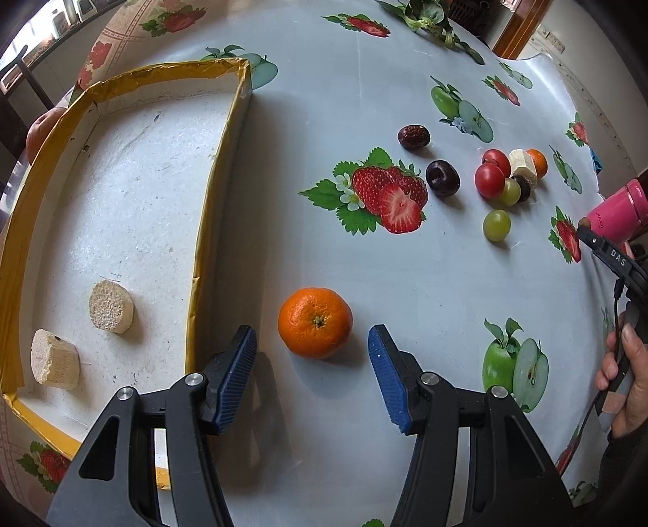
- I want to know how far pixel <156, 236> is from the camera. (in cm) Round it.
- 14 cm
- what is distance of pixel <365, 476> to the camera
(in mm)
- 105 mm
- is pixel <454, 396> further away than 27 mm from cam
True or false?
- True
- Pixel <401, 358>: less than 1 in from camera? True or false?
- False
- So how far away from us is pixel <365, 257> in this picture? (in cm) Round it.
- 15 cm
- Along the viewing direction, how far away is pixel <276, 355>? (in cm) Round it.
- 13 cm
